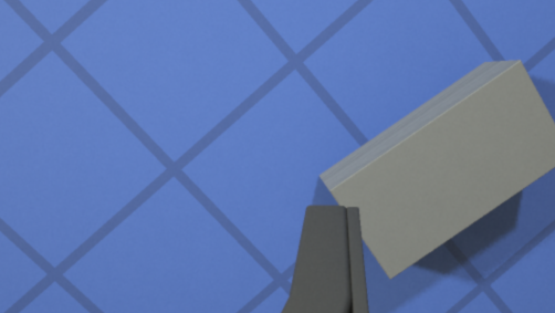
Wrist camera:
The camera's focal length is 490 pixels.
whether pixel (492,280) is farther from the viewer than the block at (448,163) Yes
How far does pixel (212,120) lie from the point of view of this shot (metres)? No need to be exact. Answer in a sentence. The z-distance from the camera to pixel (212,120) is 0.18 m.
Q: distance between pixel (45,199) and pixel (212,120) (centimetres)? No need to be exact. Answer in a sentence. The straight-line distance between pixel (45,199) and pixel (212,120) is 7 cm.
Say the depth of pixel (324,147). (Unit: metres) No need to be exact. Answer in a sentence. From where the picture was taken, pixel (324,147) is about 0.18 m away.
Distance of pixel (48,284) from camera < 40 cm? Yes
